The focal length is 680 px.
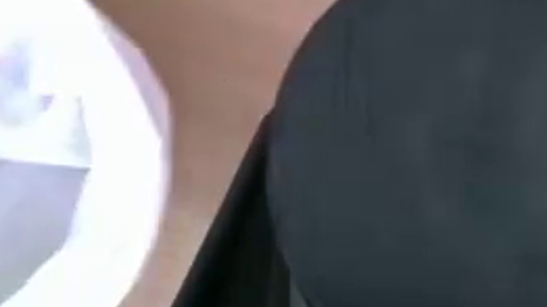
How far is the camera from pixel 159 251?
464 mm

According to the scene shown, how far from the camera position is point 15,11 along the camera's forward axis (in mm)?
399

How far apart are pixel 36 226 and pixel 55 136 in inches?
2.29

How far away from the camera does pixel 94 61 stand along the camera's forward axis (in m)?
0.417

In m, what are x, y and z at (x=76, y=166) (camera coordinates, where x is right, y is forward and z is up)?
(-0.125, 0.461, -0.008)

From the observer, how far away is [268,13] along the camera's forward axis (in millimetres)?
534

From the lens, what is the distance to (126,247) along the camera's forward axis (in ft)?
1.328

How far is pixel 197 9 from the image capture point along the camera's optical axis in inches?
20.69

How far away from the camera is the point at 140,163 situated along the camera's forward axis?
41.5 cm

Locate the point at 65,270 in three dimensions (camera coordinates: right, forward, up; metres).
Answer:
(-0.119, 0.414, -0.068)

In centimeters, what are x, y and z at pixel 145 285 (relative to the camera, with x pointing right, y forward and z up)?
(-8.1, 45.5, -8.5)

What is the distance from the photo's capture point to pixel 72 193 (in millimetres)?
460

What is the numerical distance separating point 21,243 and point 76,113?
0.299 ft

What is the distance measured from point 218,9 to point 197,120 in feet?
0.300

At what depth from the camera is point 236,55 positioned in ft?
1.698
